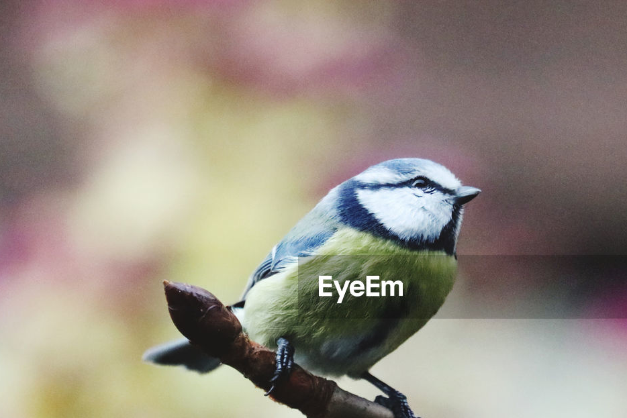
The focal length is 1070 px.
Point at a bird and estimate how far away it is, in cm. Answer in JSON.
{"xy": [352, 253], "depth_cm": 25.4}
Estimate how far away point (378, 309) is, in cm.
25.3
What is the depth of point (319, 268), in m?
0.256
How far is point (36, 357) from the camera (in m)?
0.351
